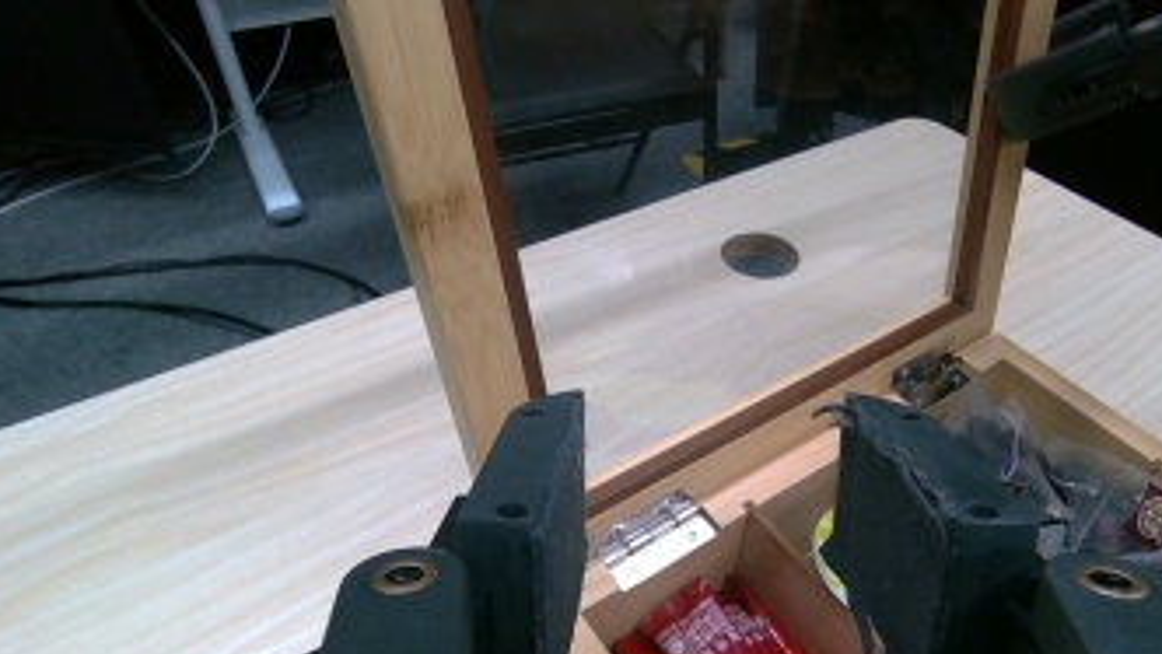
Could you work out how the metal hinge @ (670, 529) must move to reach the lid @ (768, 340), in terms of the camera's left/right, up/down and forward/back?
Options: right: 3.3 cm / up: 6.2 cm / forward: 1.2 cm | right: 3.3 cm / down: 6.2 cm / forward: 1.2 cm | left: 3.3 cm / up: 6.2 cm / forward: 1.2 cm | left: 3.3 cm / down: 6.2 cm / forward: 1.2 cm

right: 3.3 cm / up: 6.2 cm / forward: 1.2 cm

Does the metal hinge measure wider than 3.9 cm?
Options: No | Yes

No

